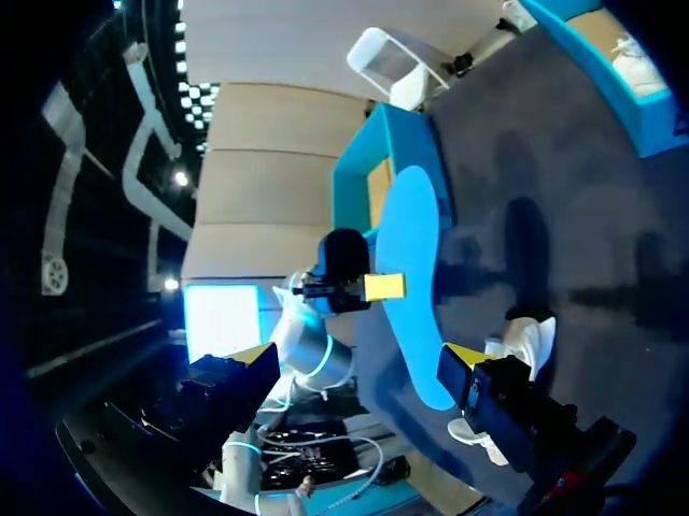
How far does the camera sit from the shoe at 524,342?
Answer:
21.5 centimetres
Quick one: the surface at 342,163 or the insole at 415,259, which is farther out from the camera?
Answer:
The surface at 342,163
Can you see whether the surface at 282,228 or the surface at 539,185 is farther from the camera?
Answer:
The surface at 282,228
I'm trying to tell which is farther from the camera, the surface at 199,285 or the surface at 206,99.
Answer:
The surface at 206,99
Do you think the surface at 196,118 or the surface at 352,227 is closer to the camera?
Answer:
The surface at 352,227
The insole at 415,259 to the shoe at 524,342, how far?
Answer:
18.7 centimetres
